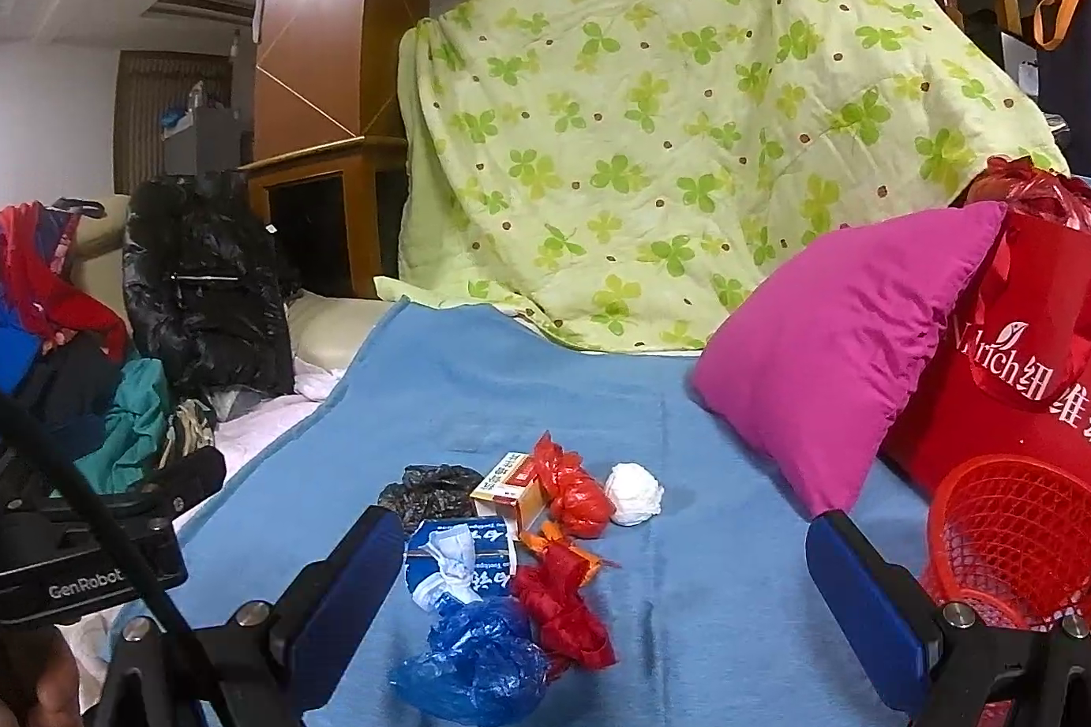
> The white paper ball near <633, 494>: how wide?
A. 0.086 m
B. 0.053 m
B. 0.053 m
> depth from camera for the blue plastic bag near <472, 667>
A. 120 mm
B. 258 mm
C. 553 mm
B. 258 mm
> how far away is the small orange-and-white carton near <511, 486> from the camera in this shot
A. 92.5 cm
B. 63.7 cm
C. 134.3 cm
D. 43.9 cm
D. 43.9 cm
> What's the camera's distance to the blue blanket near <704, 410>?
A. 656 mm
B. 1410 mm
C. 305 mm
A. 656 mm
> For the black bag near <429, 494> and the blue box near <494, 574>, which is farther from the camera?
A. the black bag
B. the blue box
A. the black bag
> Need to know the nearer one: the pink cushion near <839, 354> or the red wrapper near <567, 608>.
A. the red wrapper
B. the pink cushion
A. the red wrapper
